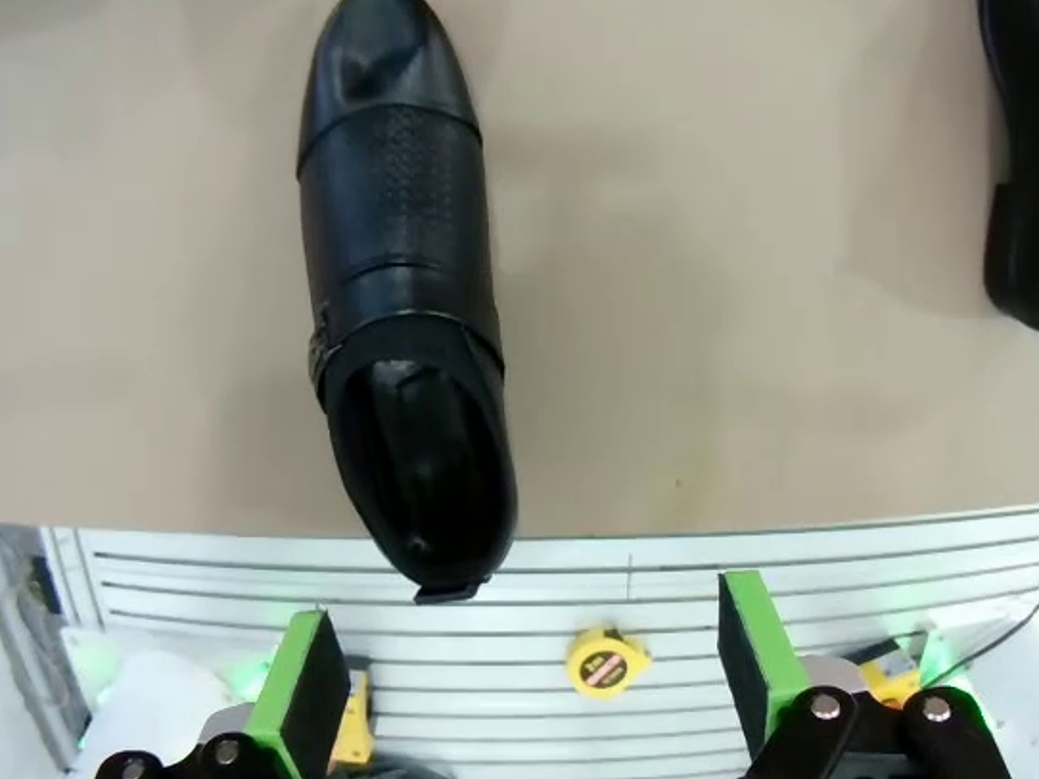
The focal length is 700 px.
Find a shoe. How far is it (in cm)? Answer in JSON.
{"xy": [405, 350], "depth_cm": 24.3}
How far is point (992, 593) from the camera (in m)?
0.555
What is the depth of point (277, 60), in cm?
29.9
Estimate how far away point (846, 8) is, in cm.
29.0
